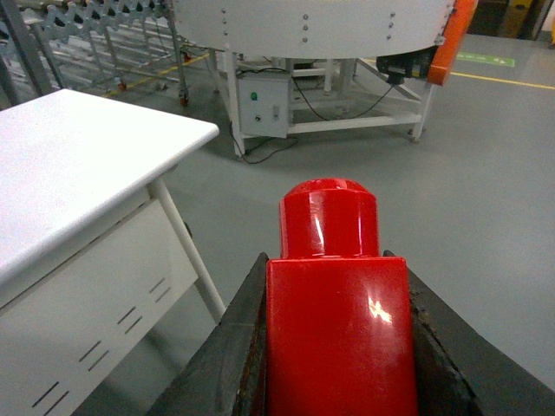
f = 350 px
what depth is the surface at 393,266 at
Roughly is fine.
Close to 8 cm.
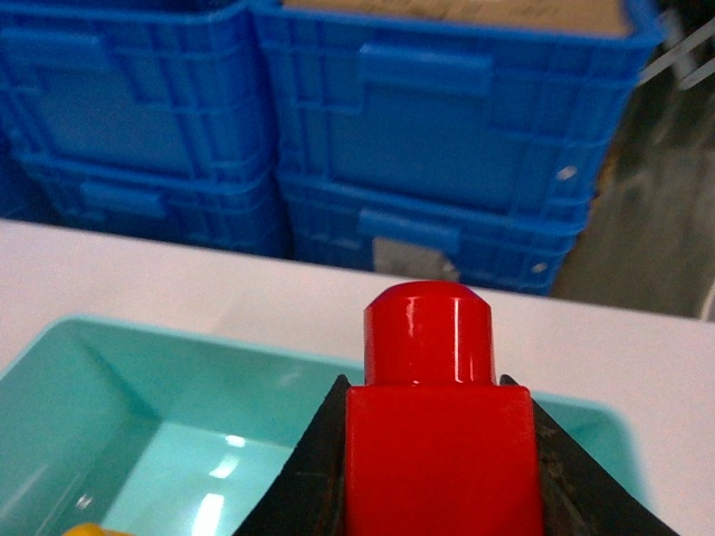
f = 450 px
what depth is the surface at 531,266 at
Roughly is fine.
Close to 44 cm.
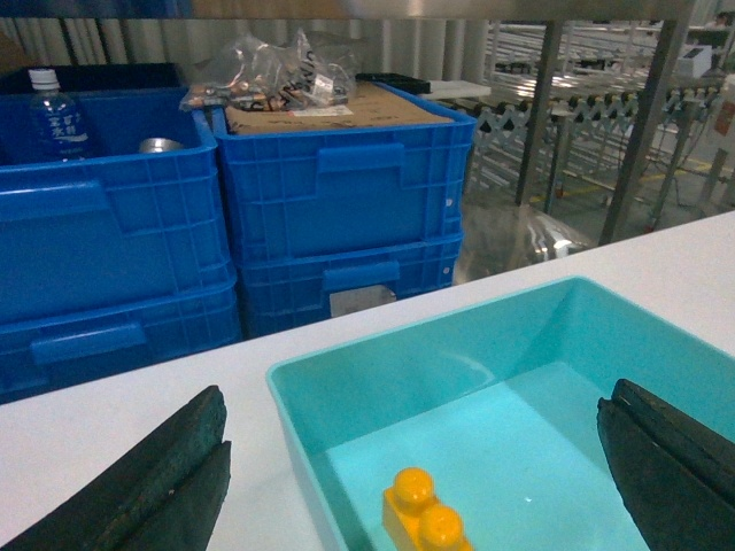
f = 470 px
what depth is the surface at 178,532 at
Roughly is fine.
Close to 8 cm.
